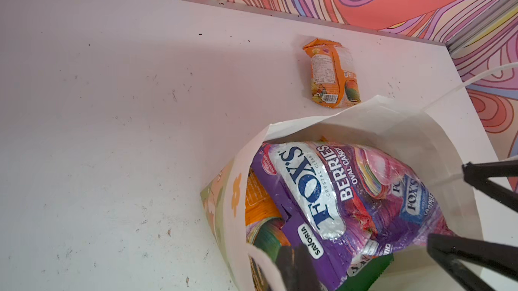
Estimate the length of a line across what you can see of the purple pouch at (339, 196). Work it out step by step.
True span ≈ 11.9 cm
Edges: (283, 225), (404, 164)
Span in pixels = √((404 − 283)² + (225 − 164)²) = 136 px
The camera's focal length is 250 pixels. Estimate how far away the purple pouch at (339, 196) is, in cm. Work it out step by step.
Depth = focal length × true span / span in pixels = 250 × 11.9 / 136 = 21.9 cm
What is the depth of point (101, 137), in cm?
36.6
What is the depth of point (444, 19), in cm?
75.8
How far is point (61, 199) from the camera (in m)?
0.32
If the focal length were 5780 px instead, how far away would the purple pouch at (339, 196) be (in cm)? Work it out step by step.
Depth = focal length × true span / span in pixels = 5780 × 11.9 / 136 = 505.8 cm
